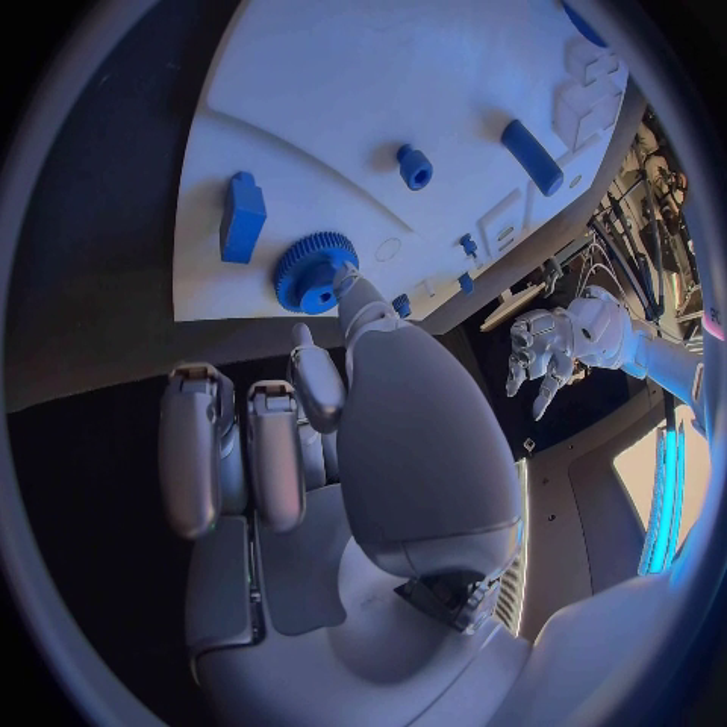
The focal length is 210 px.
Operator: need distance the surface at (492, 182) to the gear seen at (314, 273)
Robot: 15.2 cm
Operator: between the surface at (200, 247) and the surface at (306, 238) which is further from camera
Robot: The surface at (306, 238)
Operator: Quick one: depth of the surface at (271, 274)?
Robot: 12.3 cm
